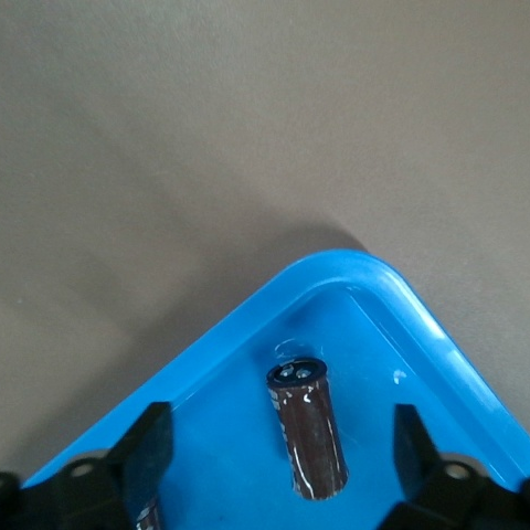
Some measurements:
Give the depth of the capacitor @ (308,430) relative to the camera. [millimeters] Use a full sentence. The camera is separated from the capacitor @ (308,430) by 192 mm.
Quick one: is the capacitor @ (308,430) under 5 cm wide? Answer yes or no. yes
